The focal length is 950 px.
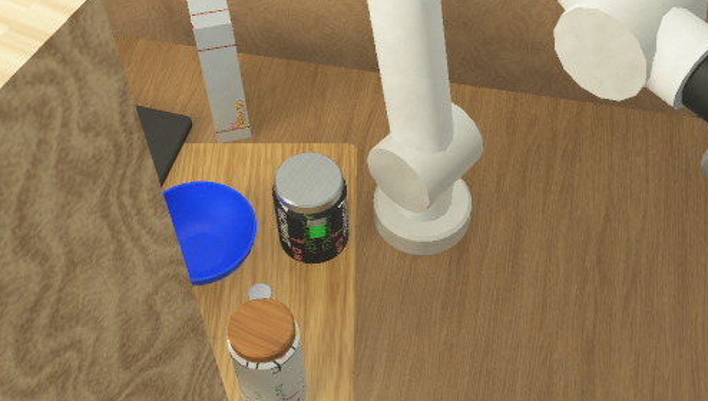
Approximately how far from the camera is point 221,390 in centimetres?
65.1

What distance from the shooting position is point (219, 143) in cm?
113.3

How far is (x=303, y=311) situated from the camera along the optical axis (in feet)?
3.275

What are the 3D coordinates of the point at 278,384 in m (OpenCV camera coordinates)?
(-0.068, 0.167, 0.860)

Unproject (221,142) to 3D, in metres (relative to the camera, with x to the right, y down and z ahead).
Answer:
(-0.156, -0.068, 1.135)

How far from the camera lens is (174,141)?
1124 mm

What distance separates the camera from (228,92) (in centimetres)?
107.0

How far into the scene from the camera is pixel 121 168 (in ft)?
1.406

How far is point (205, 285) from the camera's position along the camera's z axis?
1020 mm

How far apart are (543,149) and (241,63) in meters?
0.394

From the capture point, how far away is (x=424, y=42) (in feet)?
2.746
